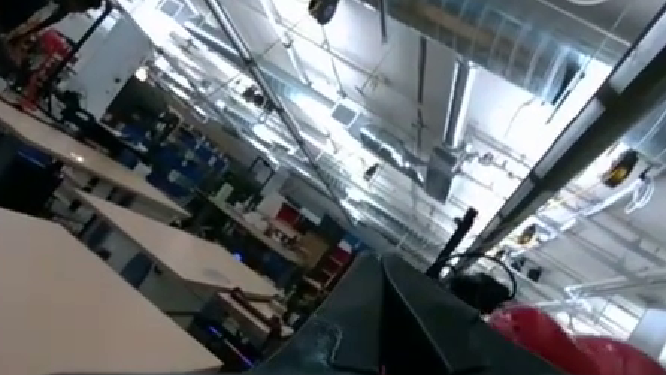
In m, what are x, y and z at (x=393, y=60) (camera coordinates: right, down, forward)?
(0.553, -1.157, 4.429)

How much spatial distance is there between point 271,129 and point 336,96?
0.87 m

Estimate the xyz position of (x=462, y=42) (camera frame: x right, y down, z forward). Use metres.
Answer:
(0.748, -0.838, 2.799)

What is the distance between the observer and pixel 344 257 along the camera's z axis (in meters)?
5.26

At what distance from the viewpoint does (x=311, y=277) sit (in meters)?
5.06

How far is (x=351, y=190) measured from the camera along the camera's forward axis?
5806 millimetres

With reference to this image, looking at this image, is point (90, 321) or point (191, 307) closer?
point (90, 321)

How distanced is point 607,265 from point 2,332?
16.917 ft

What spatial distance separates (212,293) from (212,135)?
3434 millimetres

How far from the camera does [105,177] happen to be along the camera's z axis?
3.09 m

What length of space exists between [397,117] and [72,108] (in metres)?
3.24

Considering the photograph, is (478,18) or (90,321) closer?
(90,321)

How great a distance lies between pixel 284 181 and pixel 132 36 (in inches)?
86.73

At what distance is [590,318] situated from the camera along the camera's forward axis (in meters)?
5.20

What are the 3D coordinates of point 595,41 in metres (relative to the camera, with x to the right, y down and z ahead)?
(1.293, -0.722, 2.362)

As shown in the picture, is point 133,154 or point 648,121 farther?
point 133,154

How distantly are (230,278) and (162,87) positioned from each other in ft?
10.78

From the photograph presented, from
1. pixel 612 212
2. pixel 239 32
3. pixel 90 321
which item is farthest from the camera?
pixel 239 32

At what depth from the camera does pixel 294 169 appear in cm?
577.9

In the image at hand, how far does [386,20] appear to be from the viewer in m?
3.35

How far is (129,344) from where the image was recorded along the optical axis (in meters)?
1.11

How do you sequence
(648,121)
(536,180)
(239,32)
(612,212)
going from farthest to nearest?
1. (239,32)
2. (612,212)
3. (536,180)
4. (648,121)

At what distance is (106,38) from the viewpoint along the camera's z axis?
487.8 cm
